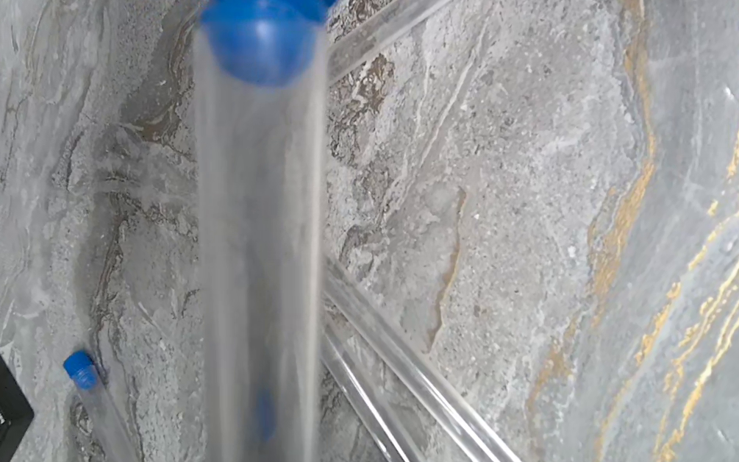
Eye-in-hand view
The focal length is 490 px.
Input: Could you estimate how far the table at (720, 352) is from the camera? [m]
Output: 0.195 metres
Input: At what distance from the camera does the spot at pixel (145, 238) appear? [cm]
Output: 28.4 centimetres
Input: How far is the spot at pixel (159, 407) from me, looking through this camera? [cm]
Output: 27.4 centimetres
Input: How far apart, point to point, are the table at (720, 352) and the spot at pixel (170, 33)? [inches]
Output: 11.6 inches
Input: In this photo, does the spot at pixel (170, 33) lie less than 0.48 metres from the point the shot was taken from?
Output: yes
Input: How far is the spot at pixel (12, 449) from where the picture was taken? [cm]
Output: 31.2 centimetres
